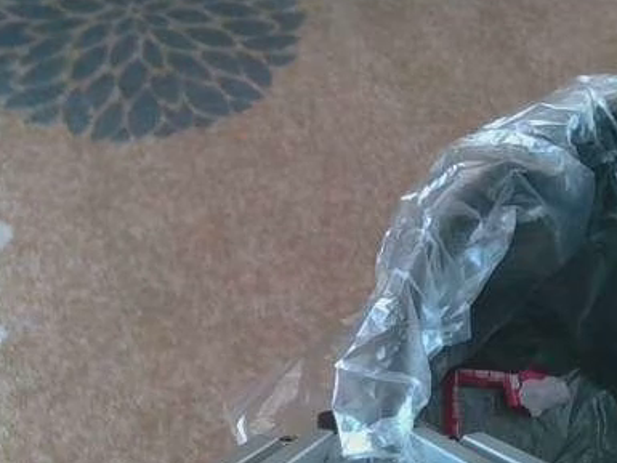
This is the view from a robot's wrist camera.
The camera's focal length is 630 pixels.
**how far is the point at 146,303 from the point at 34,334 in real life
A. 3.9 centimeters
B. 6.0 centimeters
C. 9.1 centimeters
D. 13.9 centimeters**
C.

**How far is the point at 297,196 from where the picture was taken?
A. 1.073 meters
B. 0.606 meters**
B.

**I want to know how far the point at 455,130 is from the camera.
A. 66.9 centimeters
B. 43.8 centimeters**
A.

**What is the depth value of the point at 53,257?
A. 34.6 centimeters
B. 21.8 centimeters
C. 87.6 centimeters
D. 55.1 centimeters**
D.

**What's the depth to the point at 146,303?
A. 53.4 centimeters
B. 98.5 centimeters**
A.

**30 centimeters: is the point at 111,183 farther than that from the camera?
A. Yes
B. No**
A.

